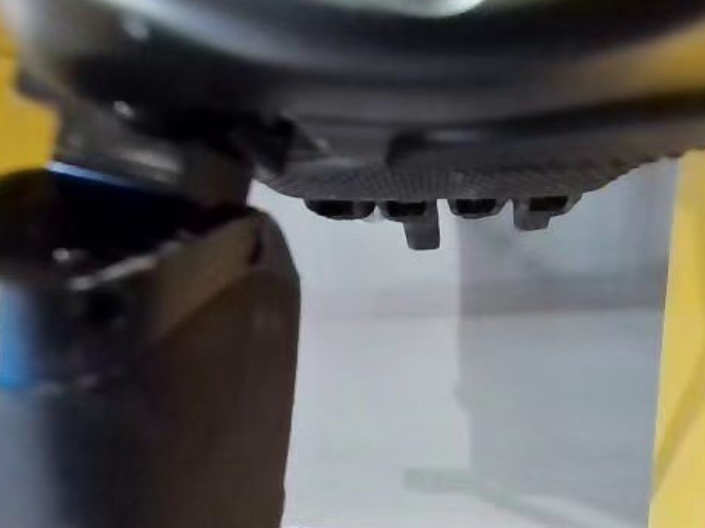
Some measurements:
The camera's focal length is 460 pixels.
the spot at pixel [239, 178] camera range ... 2.5 in
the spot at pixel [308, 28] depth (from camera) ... 1.9 in
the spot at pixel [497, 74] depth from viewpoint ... 1.9 in
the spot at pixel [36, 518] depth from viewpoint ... 1.6 in
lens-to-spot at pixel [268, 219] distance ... 2.5 in
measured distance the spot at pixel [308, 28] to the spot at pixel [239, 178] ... 0.9 in
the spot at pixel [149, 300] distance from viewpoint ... 1.8 in
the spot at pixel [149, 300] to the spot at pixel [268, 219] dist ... 0.9 in
